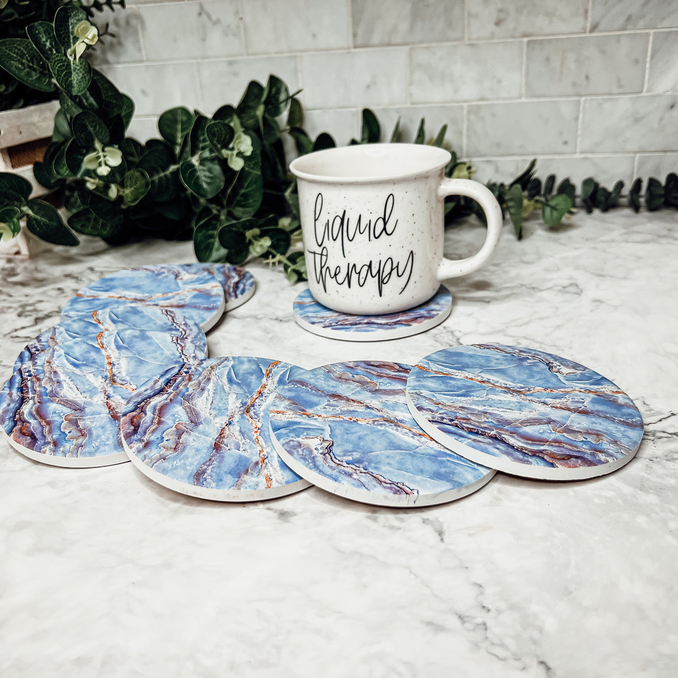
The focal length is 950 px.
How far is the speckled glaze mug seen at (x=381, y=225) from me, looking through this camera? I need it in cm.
51.1 cm.
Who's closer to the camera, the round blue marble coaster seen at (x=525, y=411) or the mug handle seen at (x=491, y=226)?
The round blue marble coaster.
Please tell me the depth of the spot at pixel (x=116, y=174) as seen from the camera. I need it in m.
0.607 m.
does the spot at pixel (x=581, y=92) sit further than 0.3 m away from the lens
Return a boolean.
True
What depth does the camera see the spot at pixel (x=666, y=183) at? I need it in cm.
68.7 cm.
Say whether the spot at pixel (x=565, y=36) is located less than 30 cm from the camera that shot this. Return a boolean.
False
